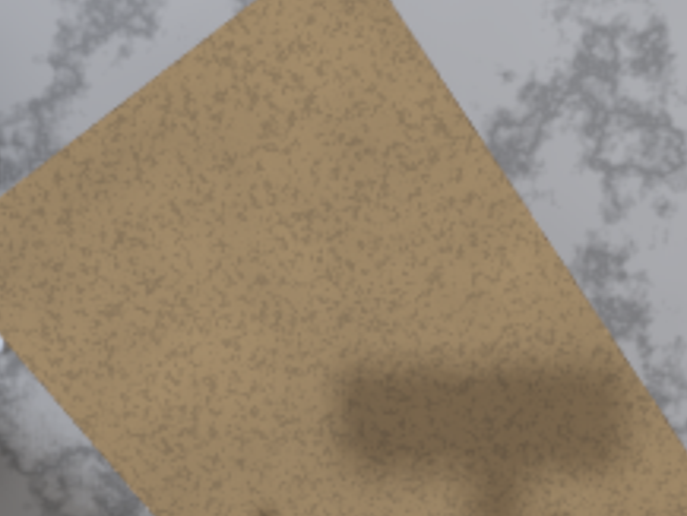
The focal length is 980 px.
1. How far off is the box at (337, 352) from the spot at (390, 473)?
4.2 cm.
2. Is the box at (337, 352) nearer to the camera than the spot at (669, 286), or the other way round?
The box at (337, 352).
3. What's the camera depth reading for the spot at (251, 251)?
27.7 cm.
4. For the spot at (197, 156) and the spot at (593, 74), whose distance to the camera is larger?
The spot at (593, 74).
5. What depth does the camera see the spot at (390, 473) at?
29.4 cm.
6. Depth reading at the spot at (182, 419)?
28.6 cm.
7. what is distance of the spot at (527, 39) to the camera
32.6 cm.
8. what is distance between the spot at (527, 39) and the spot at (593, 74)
2.5 cm.
